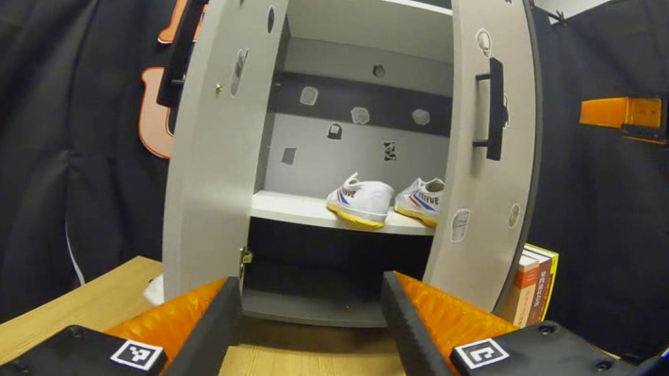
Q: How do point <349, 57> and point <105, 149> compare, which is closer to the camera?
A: point <349, 57>
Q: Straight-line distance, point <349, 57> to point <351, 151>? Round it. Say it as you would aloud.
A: twenty-six centimetres
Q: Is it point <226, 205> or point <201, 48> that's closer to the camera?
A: point <201, 48>
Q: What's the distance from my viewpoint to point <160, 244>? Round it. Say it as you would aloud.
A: eighty-eight centimetres
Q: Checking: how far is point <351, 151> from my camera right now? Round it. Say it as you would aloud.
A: seventy-three centimetres
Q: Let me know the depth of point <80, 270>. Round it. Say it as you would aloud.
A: seventy-two centimetres
